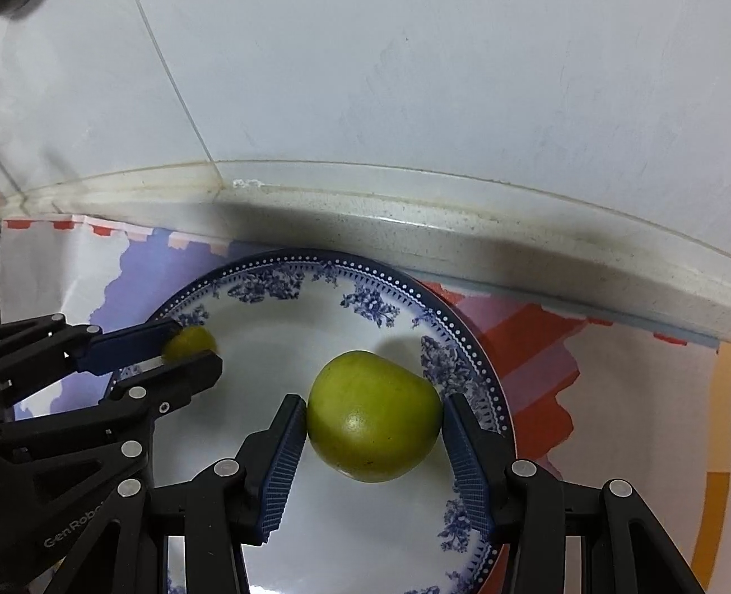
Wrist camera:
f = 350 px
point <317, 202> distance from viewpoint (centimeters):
16.8
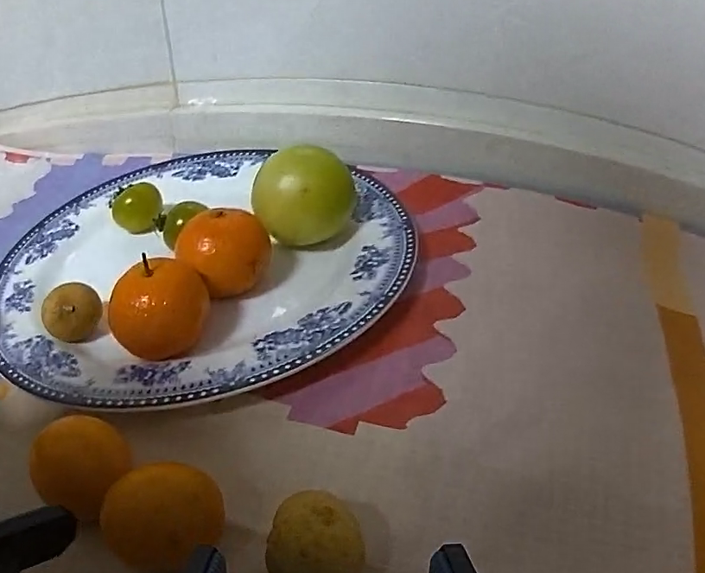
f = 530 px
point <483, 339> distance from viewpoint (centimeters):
21.3
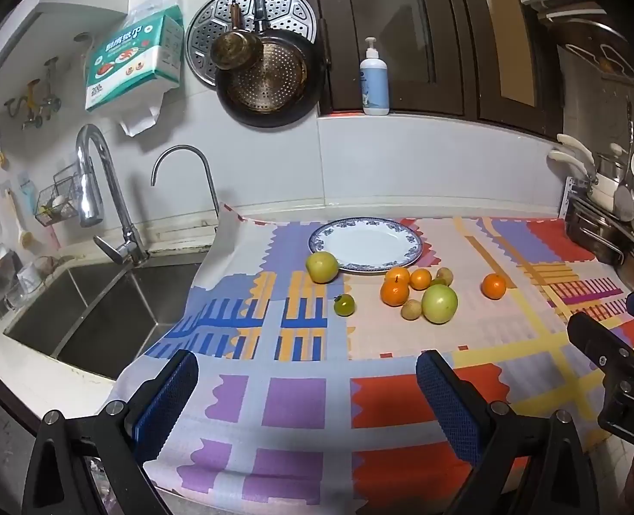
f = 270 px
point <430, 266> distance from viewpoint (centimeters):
43.3
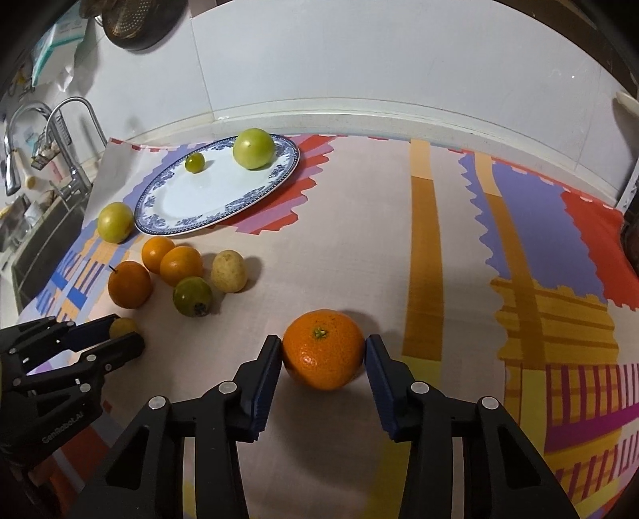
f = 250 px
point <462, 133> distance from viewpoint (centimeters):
23.7
